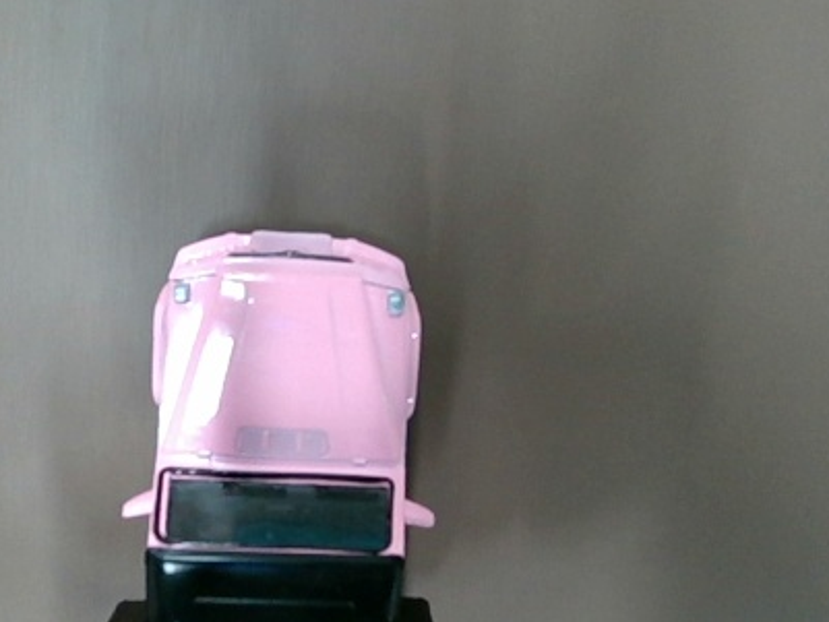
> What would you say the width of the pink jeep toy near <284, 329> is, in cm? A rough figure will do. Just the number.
5
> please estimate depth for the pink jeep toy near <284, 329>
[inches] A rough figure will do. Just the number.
5
